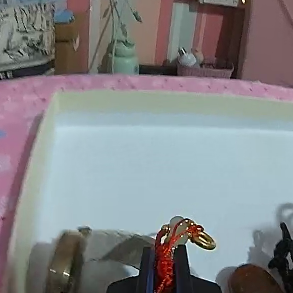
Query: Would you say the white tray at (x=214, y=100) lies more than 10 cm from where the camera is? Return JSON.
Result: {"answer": true}
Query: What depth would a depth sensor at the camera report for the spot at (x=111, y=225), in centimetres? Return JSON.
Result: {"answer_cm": 18.2}
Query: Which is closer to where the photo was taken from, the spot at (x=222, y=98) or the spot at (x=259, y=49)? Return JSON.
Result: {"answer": "spot at (x=222, y=98)"}
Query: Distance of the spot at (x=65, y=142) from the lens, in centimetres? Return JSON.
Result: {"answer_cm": 24.7}
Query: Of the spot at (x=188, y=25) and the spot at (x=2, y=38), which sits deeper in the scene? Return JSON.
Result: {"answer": "spot at (x=188, y=25)"}
